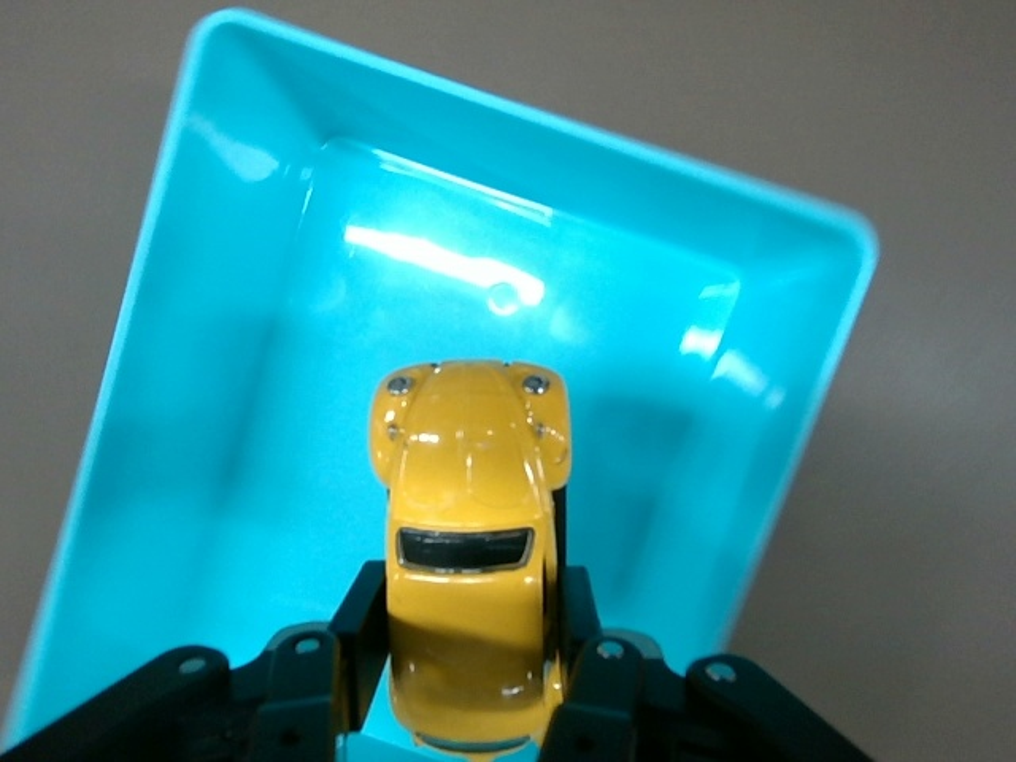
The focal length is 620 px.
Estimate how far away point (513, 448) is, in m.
0.144
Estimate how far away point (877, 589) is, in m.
0.316
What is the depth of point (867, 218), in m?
0.301
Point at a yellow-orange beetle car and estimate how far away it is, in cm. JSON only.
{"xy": [464, 548], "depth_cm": 14.0}
